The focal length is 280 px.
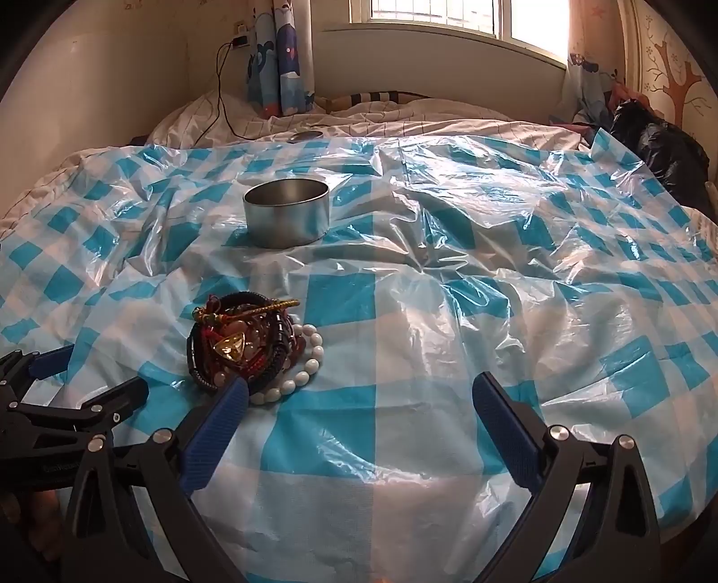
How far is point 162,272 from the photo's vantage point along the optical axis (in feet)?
0.899

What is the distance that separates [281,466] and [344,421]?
0.040 m

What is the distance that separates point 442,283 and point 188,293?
23.5 centimetres

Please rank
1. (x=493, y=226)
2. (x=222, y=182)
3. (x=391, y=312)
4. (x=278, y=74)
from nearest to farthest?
(x=391, y=312) → (x=493, y=226) → (x=222, y=182) → (x=278, y=74)

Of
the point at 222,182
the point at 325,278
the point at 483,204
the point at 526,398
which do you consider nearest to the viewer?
the point at 526,398

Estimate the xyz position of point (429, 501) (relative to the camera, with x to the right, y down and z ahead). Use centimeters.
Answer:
(3.0, 8.7, 9.4)

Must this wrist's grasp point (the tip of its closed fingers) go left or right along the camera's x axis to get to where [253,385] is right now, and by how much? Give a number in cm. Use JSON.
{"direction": "left", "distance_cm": 6.0}

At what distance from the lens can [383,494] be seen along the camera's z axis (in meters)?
0.098

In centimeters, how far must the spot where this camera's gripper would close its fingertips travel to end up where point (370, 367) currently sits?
3.0

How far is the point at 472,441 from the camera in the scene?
0.117 m

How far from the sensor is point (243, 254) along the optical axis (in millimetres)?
252

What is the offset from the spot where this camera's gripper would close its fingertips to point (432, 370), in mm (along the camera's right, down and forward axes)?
(40, 3, 21)

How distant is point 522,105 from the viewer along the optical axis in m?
0.837

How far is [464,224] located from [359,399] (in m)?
0.224

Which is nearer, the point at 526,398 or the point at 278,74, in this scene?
the point at 526,398

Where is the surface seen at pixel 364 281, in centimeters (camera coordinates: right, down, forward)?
(0.3, -1.7, 22.8)

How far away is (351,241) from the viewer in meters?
0.266

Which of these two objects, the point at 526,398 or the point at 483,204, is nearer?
the point at 526,398

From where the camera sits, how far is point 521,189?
361mm

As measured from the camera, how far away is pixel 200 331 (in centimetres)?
16.6

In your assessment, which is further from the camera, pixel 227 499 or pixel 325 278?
pixel 325 278

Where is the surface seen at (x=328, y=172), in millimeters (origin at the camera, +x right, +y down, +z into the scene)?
(-55, -222, 437)

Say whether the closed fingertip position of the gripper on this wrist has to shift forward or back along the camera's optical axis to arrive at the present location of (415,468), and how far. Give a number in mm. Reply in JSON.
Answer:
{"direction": "back", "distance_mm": 22}

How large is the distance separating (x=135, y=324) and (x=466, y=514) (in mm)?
259

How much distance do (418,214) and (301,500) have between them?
286 mm

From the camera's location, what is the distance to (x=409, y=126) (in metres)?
0.675

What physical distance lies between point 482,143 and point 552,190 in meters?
0.259
